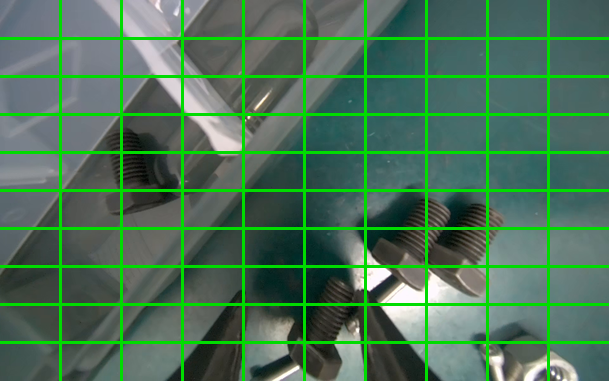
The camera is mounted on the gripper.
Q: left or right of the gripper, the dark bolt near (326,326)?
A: right
